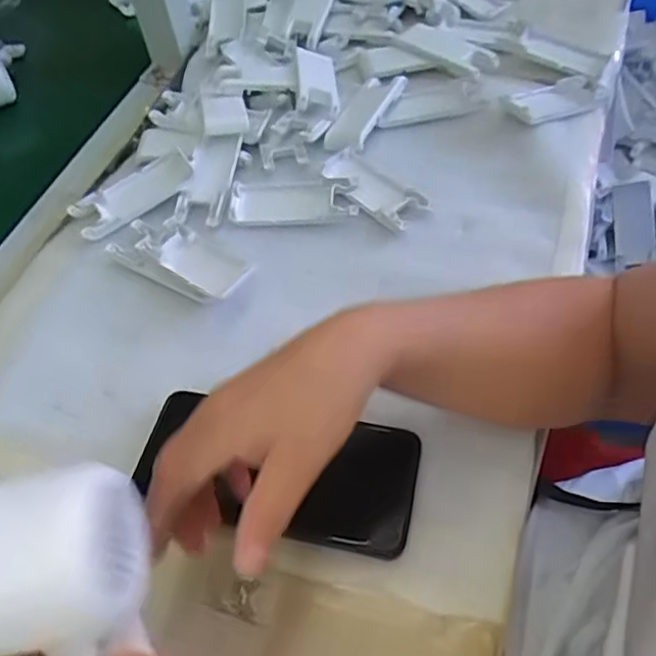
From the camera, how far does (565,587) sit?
0.46 metres

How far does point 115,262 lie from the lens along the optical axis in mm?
501

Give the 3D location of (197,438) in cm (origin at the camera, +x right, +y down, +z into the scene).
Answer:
(-6.1, 5.2, 30.3)

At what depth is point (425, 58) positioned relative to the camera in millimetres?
613

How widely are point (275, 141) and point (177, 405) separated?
0.26 metres

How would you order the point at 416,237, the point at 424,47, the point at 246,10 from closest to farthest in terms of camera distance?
the point at 416,237 < the point at 424,47 < the point at 246,10

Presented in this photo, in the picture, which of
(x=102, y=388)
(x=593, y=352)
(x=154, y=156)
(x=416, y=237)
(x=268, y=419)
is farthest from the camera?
(x=154, y=156)

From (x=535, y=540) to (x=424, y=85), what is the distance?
40.4 cm

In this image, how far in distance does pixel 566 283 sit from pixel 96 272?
0.34 metres

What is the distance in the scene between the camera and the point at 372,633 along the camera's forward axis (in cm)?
34.2

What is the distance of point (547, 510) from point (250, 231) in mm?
315

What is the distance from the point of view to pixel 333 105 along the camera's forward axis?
1.891 feet

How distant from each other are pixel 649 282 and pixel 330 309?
21.7 cm

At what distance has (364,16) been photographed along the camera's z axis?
65.6 centimetres

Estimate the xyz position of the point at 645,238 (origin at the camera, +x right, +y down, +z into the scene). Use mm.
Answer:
(332, -94, 675)

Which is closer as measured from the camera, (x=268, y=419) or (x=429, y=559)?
(x=268, y=419)

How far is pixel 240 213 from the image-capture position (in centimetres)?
51.8

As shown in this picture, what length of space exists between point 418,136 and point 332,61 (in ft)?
0.45

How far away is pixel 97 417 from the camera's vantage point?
16.98 inches

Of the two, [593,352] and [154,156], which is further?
[154,156]

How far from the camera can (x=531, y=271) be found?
19.37 inches

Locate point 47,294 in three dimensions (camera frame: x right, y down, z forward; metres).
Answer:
(-0.213, -0.025, 0.488)

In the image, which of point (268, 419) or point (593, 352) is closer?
point (268, 419)
